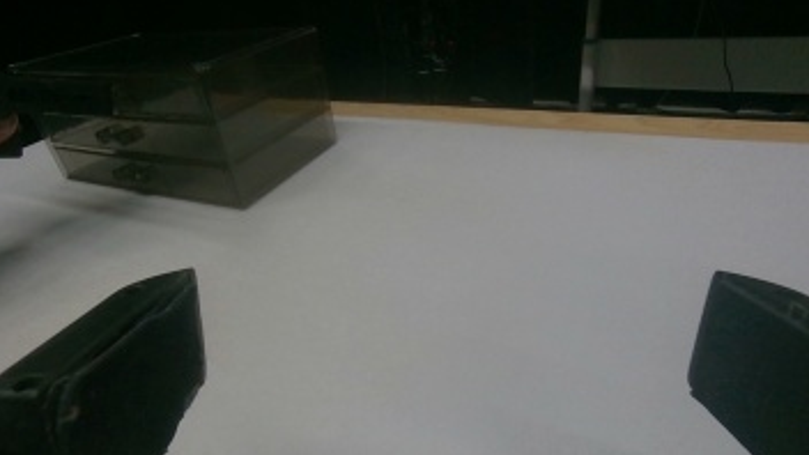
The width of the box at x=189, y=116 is twenty-six centimetres.
